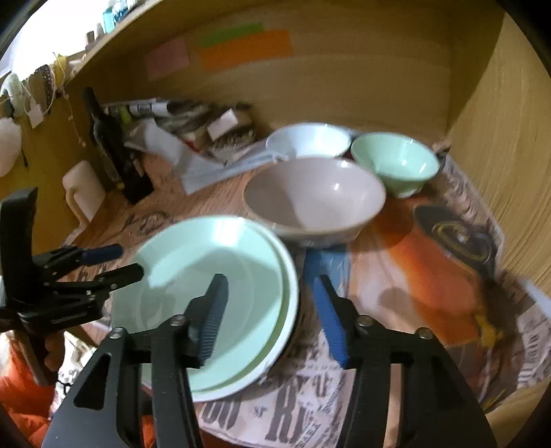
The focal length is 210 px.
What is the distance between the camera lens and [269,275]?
18.9 centimetres

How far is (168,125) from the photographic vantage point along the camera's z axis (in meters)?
0.36

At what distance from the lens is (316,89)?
0.35 metres

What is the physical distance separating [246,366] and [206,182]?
1.081ft

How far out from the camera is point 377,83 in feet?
0.96

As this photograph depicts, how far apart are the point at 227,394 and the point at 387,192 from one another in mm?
311

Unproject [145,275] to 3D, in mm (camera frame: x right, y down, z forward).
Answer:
(-146, 56, 217)

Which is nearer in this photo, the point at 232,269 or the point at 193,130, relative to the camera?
the point at 232,269

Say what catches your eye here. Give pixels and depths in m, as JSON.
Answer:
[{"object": "grey bowl", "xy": [313, 200], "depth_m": 0.285}, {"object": "mint plate", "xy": [247, 304], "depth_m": 0.184}]

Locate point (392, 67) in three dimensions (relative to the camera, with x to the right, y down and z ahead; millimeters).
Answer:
(227, -296, 256)

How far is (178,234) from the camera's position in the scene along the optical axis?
24.2 centimetres

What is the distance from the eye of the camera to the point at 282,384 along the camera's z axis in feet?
0.45

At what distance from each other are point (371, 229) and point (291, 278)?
0.419 feet

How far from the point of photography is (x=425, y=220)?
0.23m

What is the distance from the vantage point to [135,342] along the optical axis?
0.205 feet

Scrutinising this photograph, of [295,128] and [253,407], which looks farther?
[295,128]

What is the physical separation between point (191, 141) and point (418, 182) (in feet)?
1.37

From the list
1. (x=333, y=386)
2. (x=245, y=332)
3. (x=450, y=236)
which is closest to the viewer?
(x=333, y=386)
